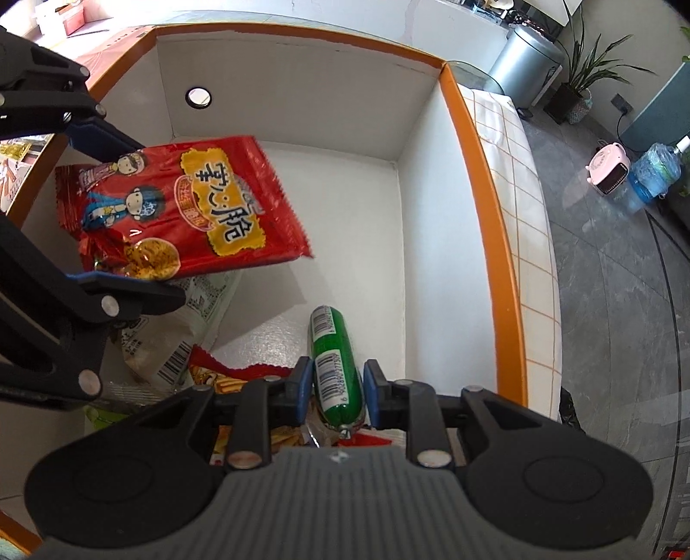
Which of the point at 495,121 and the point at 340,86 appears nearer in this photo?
the point at 340,86

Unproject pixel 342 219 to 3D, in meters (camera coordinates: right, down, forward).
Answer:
(0.001, -0.053, 0.239)

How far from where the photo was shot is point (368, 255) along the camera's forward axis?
23.3cm

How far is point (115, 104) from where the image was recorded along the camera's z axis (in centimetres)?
13.8

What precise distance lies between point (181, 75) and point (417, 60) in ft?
0.548

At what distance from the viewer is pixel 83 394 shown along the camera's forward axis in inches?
2.87

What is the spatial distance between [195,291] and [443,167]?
16.0 cm

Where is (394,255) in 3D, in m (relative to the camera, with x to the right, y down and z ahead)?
(0.040, -0.026, 0.236)

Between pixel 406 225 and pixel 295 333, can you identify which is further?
pixel 406 225

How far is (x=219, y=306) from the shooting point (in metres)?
0.190

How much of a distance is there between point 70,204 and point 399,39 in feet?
5.237

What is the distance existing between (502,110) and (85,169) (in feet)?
1.587

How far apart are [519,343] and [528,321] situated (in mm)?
172

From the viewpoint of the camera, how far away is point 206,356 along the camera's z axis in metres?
0.172

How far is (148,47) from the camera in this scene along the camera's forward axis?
0.141 metres

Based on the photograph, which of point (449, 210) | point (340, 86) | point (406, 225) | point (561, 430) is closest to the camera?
point (561, 430)

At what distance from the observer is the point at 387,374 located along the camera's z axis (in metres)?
0.203

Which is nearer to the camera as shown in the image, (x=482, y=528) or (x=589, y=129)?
(x=482, y=528)

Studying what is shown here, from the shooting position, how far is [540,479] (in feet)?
0.144

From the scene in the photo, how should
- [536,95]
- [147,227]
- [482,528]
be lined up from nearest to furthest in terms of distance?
[482,528] < [147,227] < [536,95]

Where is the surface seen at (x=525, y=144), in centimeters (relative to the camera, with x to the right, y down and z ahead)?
(25.1, -19.9, 35.5)

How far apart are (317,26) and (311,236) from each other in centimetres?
150.6

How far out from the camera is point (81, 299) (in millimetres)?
82
